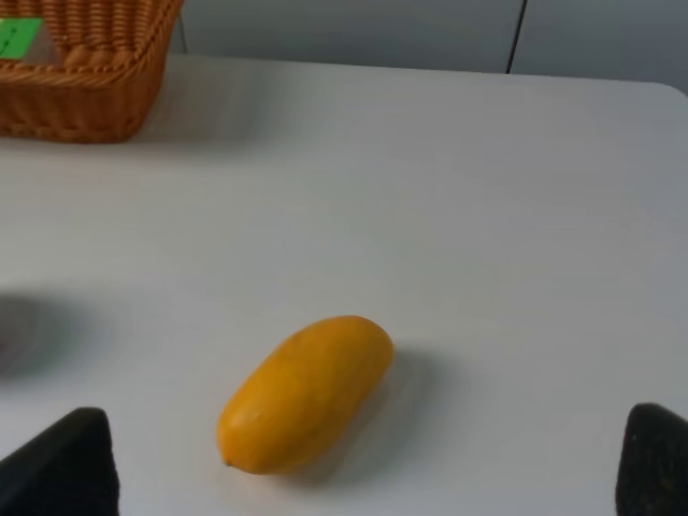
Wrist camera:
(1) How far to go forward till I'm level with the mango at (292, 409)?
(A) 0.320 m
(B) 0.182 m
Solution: B
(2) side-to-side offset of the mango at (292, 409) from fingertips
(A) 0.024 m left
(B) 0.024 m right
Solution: A
